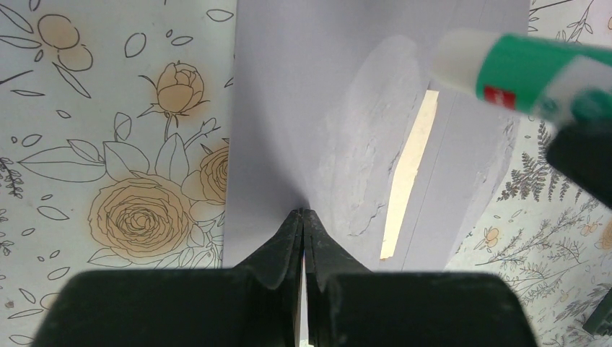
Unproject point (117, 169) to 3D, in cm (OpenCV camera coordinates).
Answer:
(-7.3, -0.3, 11.9)

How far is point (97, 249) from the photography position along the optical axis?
128 mm

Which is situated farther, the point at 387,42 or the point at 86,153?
the point at 387,42

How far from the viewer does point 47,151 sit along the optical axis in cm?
10.9

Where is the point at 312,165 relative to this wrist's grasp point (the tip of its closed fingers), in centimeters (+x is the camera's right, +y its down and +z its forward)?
(0.4, -2.4, -0.4)

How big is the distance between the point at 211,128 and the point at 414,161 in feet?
0.341

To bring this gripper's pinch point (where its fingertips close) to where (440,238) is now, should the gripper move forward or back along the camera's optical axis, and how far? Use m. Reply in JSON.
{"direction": "forward", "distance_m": 0.046}

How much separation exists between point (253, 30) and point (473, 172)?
0.146 m

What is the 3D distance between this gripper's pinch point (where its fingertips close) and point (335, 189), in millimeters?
21

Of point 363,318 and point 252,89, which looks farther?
point 252,89

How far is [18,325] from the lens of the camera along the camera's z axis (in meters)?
0.129

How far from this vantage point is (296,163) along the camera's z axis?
0.142m

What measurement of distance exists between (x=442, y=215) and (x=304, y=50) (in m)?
0.127

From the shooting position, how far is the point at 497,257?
0.224 metres

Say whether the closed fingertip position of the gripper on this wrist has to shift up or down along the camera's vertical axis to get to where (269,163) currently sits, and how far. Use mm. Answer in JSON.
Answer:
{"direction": "up", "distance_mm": 25}

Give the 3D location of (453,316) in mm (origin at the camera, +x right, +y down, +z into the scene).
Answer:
(14, 14, 30)

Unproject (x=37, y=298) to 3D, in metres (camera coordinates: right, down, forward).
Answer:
(-0.112, 0.051, 0.128)

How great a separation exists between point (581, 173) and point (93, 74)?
146 mm

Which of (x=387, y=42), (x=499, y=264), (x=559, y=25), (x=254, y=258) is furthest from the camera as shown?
(x=499, y=264)

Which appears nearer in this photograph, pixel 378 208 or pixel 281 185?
pixel 281 185

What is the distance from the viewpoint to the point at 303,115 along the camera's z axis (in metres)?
0.134

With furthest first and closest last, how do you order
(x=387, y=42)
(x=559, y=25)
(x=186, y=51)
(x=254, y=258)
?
(x=559, y=25)
(x=387, y=42)
(x=186, y=51)
(x=254, y=258)

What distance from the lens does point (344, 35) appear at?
0.127 meters

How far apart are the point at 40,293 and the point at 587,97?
0.639 feet

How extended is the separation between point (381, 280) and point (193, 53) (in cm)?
10.9

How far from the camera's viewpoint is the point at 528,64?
0.255ft

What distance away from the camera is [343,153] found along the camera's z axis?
14.8 cm
